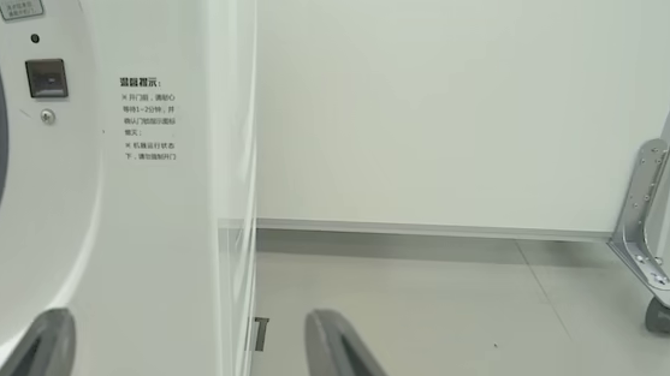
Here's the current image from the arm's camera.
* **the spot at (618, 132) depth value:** 0.988 m
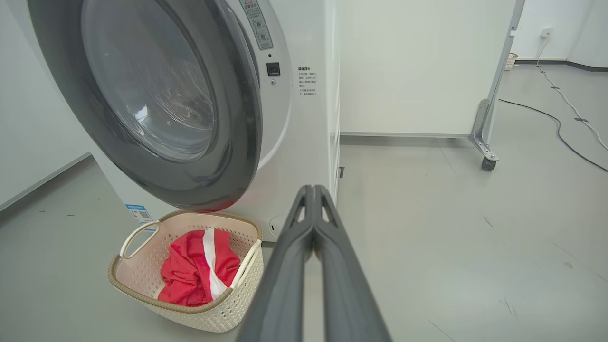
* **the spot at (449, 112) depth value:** 0.946 m
